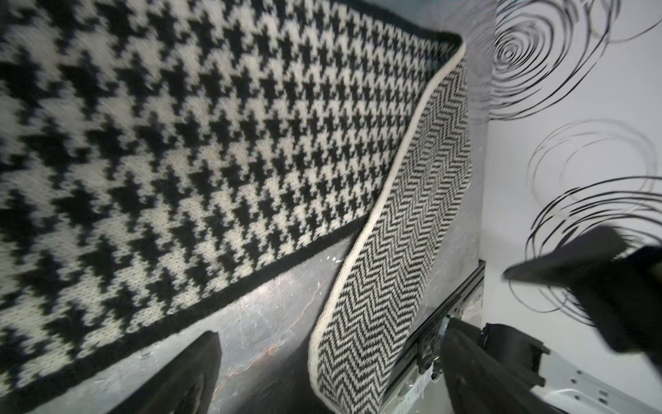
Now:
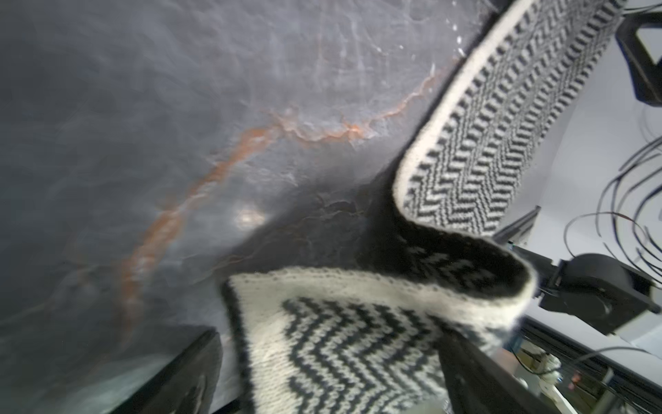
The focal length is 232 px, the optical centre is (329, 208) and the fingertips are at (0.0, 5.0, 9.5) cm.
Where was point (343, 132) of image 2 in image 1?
[264, 354]
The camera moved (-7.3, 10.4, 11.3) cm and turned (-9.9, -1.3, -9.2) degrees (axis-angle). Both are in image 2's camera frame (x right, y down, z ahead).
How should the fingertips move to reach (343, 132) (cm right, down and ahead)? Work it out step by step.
Match in image 1: (264, 354)
Lens distortion: small, but non-square pixels can throw off triangulation
Estimated depth: about 10.5 cm
Right of the camera: about 0.7 cm
Down from the camera: about -3.2 cm
From the fingertips = (right, down, depth) - fingertips = (0.7, -3.2, 10.5) - (0.0, 5.0, 9.5) = (0.7, -8.2, 1.0) cm
If I closed now, would that point be between the fingertips? no
